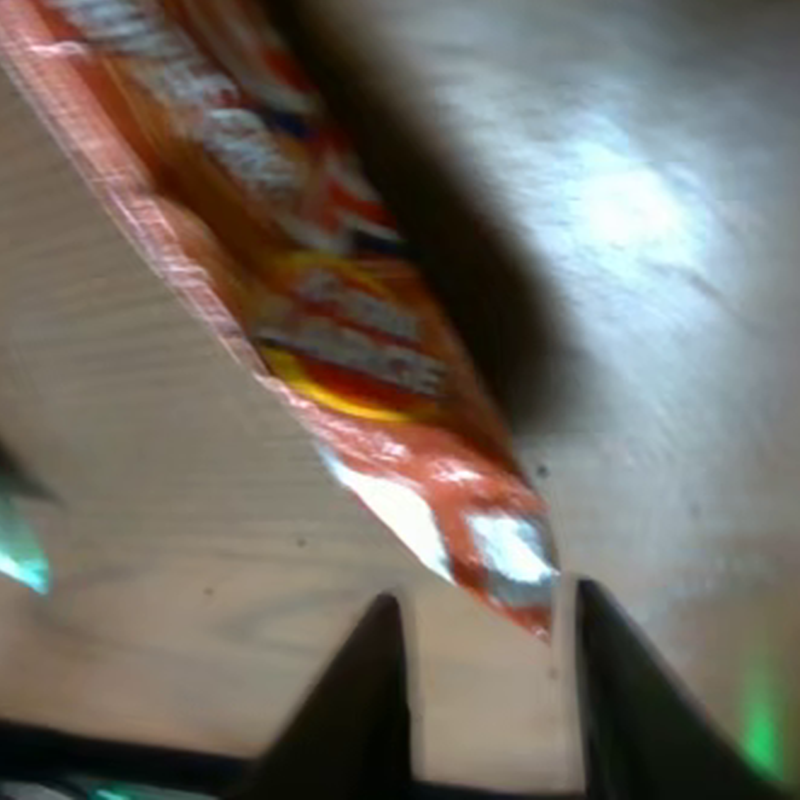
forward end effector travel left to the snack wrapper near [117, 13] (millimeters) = 22
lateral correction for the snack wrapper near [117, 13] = left
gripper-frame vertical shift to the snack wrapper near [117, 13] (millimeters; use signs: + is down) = -70
